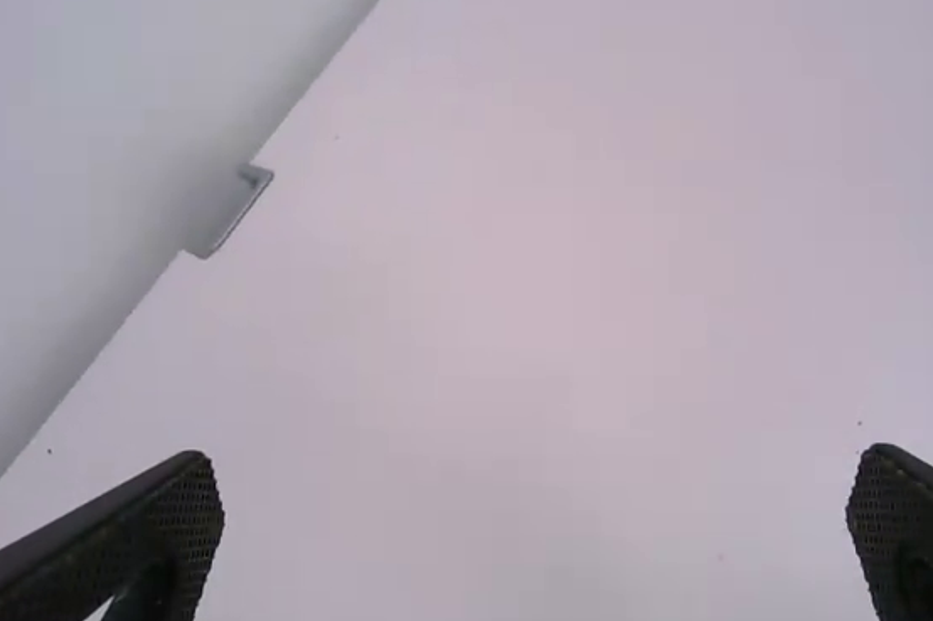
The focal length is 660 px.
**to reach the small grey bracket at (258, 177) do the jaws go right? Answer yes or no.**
No

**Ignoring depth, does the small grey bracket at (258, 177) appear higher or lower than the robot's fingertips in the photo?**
Higher

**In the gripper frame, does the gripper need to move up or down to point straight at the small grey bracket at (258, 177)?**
Down

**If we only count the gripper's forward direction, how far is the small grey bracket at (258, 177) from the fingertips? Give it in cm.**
31.3 centimetres

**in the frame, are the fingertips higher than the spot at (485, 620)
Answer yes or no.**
Yes

